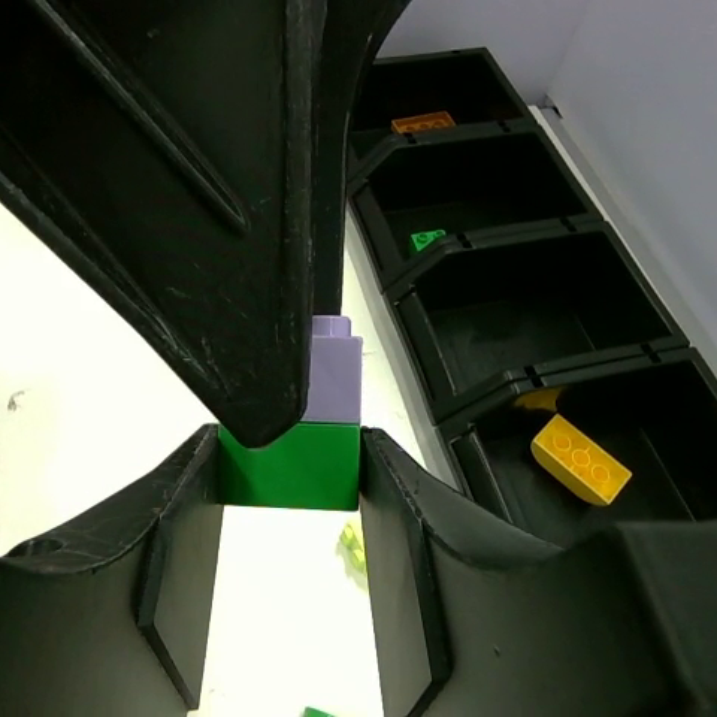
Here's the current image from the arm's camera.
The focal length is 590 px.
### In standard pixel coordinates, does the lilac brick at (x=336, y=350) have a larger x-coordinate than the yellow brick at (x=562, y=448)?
no

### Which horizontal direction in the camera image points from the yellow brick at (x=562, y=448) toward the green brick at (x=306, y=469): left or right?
left

